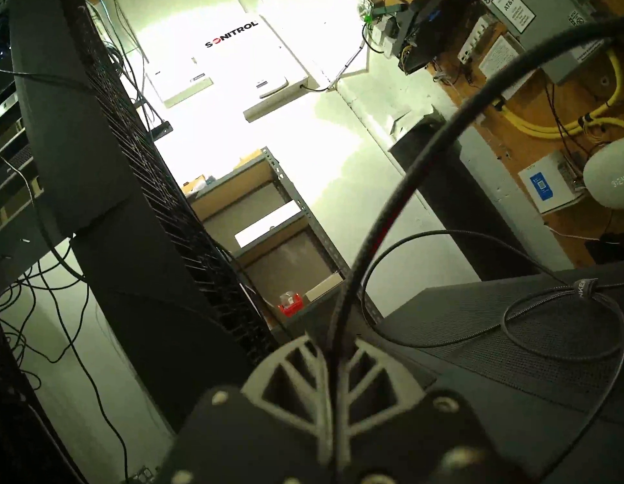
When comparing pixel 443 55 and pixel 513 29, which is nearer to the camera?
pixel 513 29

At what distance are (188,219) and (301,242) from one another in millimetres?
1118

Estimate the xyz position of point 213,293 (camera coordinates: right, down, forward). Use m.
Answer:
(-0.164, 0.084, 0.521)

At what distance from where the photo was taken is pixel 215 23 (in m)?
1.980

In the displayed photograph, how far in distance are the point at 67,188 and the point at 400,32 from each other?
1227 millimetres

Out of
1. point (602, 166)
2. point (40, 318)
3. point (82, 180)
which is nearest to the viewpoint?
point (82, 180)

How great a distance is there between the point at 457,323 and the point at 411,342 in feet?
0.232

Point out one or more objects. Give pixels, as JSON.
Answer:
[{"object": "cable", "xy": [368, 246]}]

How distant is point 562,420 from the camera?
129 mm

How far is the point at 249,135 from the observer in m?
1.905

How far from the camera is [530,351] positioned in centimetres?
20.4

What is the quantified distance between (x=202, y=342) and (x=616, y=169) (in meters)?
1.116

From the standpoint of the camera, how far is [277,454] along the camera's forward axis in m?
0.059

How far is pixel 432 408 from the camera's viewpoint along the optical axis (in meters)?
0.068

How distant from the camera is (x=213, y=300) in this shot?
49.2 centimetres

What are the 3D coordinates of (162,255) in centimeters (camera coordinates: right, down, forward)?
(-21.3, 1.8, 44.5)

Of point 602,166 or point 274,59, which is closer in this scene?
point 602,166

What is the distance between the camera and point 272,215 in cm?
151.1
